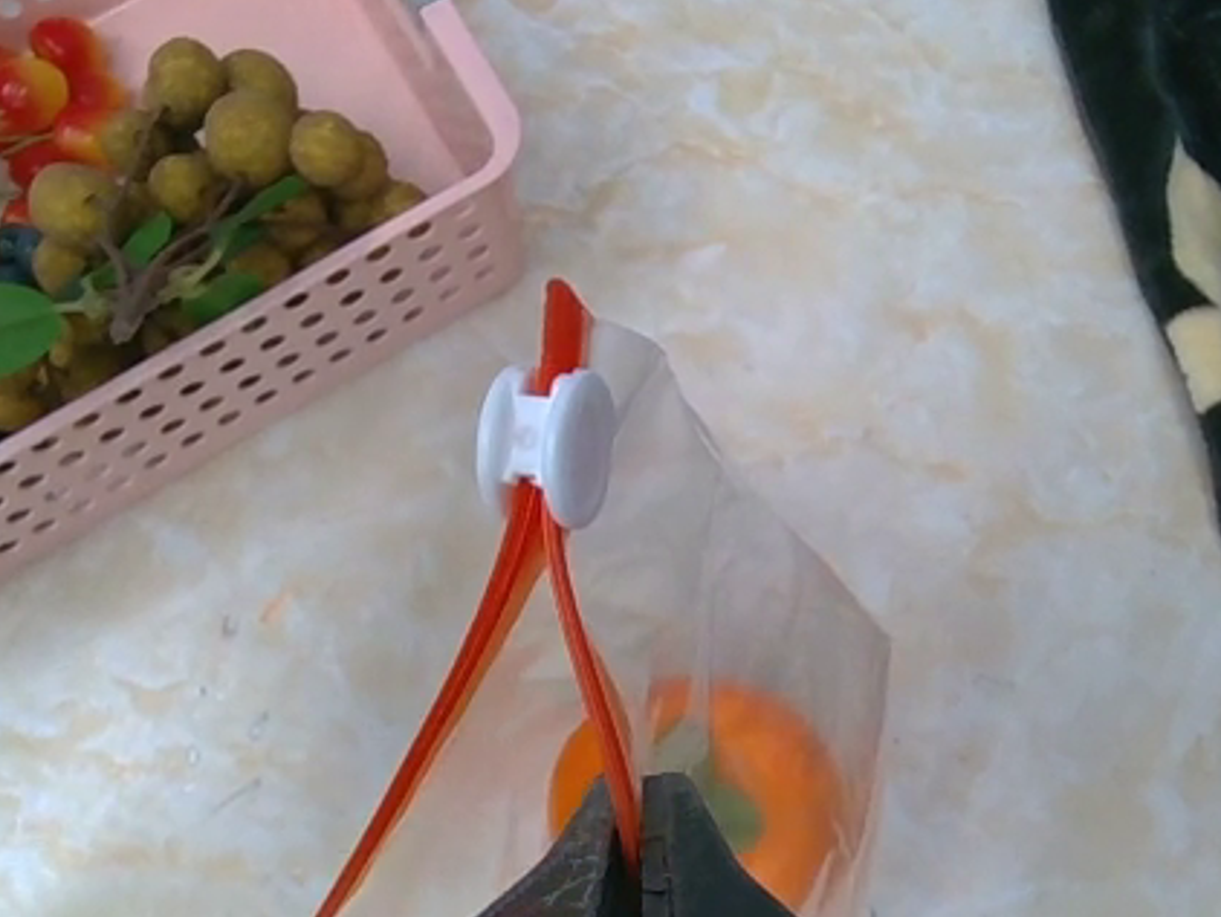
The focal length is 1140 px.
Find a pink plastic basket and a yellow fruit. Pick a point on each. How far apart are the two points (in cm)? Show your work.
Pink plastic basket: at (348, 7), depth ≈ 44.6 cm
Yellow fruit: at (247, 128), depth ≈ 33.5 cm
Difference in the image plane ≈ 9.8 cm
Depth difference = 44.6 − 33.5 = 11.1 cm
Total distance = √(difference in the image plane² + depth difference²) = √(9.8² + 11.1²) = 14.8 cm
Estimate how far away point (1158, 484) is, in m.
0.41
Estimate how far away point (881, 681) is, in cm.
39.7
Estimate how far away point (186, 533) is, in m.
0.41
